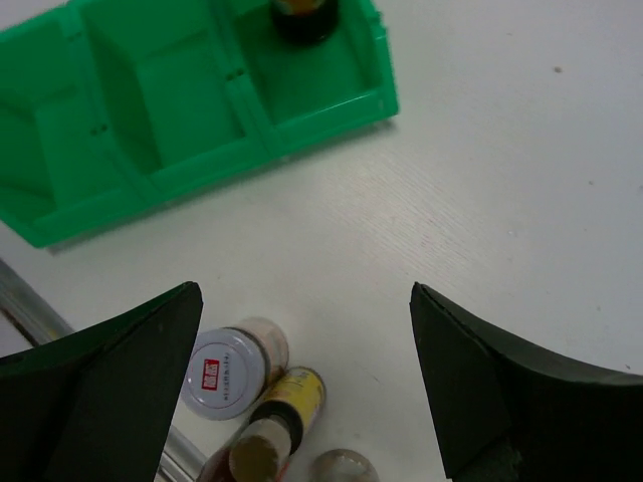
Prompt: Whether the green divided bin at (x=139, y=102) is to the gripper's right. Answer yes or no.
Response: no

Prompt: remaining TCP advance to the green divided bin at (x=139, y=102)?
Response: roughly 27 cm

